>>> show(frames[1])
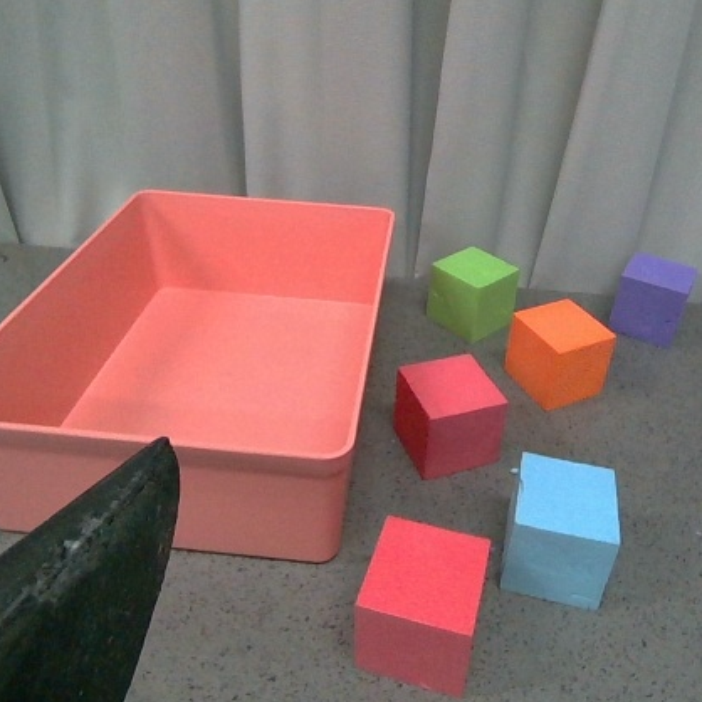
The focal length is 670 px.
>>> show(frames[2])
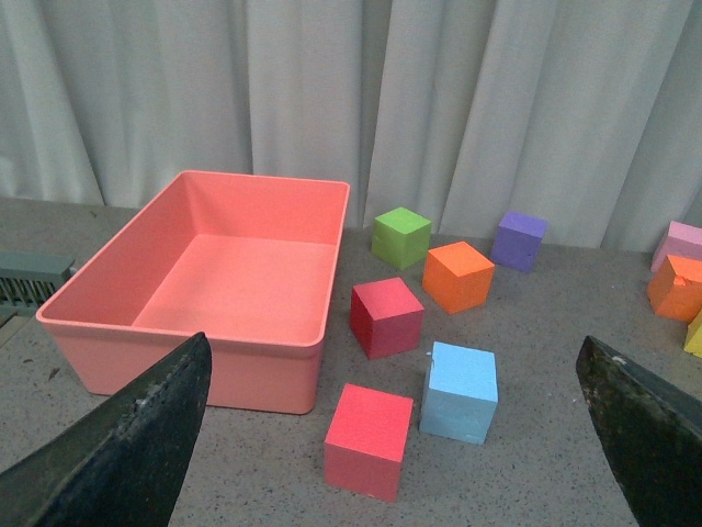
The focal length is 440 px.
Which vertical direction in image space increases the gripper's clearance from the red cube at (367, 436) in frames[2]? up
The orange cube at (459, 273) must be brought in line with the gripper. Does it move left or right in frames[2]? left
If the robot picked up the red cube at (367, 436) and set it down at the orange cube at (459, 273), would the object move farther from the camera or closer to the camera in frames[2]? farther
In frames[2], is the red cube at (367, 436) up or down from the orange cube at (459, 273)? down
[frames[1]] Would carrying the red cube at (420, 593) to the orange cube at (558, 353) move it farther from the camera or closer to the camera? farther
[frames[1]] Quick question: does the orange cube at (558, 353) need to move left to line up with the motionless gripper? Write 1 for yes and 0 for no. 1
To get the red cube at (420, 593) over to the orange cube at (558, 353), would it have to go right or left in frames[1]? right
